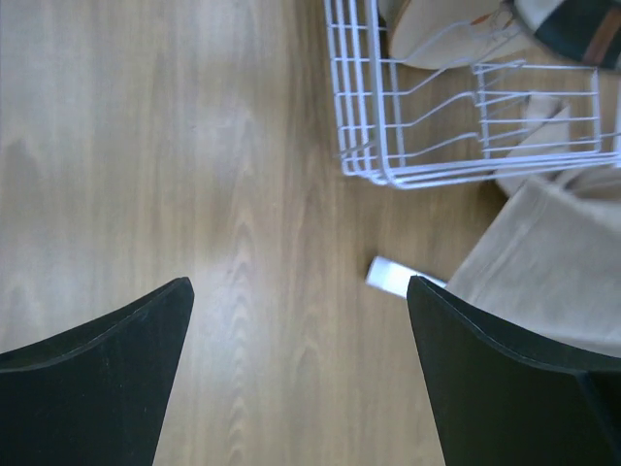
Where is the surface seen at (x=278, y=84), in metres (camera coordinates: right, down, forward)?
(-0.031, -0.137, 0.347)

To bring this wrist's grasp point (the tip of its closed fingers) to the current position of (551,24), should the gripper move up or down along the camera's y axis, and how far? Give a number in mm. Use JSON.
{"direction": "up", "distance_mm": 131}

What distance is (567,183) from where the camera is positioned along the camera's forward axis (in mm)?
414

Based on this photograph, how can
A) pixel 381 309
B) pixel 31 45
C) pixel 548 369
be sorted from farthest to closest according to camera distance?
pixel 381 309 → pixel 31 45 → pixel 548 369

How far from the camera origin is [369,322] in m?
0.400

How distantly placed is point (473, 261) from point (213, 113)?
241 millimetres

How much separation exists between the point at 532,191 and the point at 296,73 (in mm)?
233

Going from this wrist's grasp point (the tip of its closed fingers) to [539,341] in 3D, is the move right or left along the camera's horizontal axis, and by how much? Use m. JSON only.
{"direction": "right", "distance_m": 0.056}

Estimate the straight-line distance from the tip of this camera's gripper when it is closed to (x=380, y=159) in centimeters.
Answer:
14.7

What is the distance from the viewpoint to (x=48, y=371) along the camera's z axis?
69 mm

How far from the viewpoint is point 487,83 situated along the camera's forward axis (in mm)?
434

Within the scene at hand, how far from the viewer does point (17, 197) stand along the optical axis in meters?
0.282

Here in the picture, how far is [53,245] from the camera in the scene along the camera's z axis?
29.3 cm

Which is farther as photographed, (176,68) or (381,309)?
(381,309)

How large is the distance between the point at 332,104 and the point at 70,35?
0.220 m

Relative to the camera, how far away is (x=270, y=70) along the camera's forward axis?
343 mm

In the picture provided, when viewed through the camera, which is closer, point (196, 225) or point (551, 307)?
point (551, 307)

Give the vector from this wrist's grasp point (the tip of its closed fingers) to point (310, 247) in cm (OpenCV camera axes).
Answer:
(0.3, -0.8, 22.1)

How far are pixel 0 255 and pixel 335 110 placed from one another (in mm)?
302

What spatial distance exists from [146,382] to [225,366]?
0.255 metres

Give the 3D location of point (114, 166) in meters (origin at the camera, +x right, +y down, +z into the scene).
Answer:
(-0.160, -0.055, 0.304)

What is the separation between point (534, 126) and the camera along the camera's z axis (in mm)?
455

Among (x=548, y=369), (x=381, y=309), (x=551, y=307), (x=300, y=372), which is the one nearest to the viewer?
(x=548, y=369)

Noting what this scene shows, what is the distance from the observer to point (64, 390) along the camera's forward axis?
7.3cm

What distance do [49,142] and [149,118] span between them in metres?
0.075

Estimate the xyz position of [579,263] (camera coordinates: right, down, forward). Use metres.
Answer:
(0.132, 0.014, 0.186)

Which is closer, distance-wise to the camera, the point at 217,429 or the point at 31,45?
the point at 31,45
